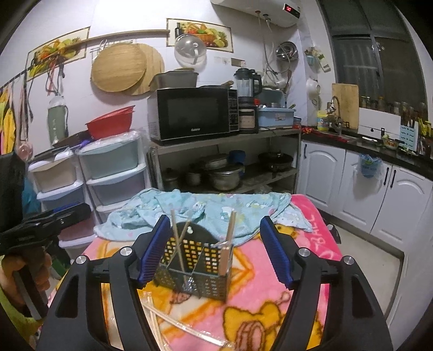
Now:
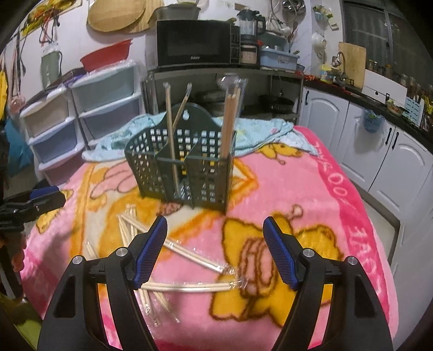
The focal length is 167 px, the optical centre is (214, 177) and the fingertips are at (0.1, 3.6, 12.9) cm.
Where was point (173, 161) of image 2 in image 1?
[183, 273]
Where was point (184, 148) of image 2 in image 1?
[190, 252]
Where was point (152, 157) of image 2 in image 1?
[165, 267]
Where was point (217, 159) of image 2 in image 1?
[217, 276]
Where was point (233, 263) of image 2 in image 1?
[231, 339]
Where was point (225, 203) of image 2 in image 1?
[225, 294]
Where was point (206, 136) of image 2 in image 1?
[208, 247]
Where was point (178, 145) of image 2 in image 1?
[185, 250]
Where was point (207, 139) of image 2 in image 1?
[209, 249]
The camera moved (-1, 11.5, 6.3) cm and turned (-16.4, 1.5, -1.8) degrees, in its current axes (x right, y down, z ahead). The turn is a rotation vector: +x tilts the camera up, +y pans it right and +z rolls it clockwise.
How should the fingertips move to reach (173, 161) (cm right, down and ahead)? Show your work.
Same point in image 1: (183, 273)
Lens distortion: too large to triangulate
Depth ≈ 23.9 cm
Right of the camera ≈ -6.1 cm
Down from the camera ≈ -2.3 cm
From the fingertips = (right, down, depth) - fingertips = (-6.1, -2.3, 23.9) - (0.1, 3.6, 12.9) = (-6.2, -5.9, 11.0) cm
Between the fingers? no
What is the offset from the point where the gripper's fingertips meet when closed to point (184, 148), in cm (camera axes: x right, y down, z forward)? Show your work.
Same point in image 1: (190, 252)
Lens distortion: too large to triangulate
Depth ≈ 30.1 cm
Right of the camera ≈ -5.6 cm
Down from the camera ≈ -5.3 cm
From the fingertips = (right, down, depth) - fingertips = (-5.6, -5.3, 30.1) - (0.1, 3.6, 12.9) = (-5.7, -8.9, 17.2) cm
Between the fingers? no
